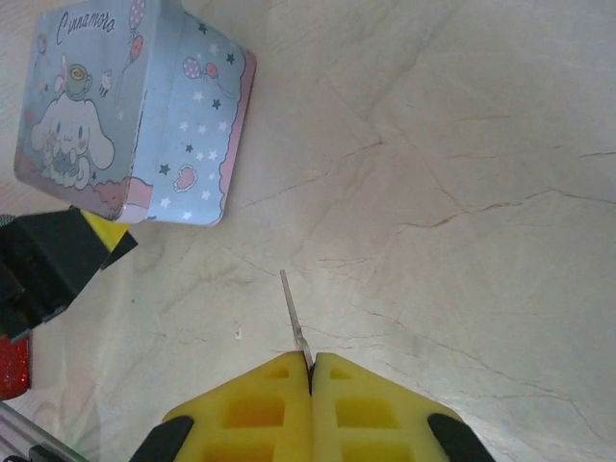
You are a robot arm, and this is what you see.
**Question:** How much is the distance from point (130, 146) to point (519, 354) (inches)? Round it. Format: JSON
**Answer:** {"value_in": 8}

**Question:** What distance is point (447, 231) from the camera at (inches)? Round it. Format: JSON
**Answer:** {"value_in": 7}

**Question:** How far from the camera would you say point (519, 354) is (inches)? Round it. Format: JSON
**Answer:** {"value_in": 6}

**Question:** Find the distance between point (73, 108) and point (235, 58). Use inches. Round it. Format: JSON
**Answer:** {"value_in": 4}

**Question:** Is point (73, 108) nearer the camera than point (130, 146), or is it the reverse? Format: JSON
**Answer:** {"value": "point (130, 146)"}

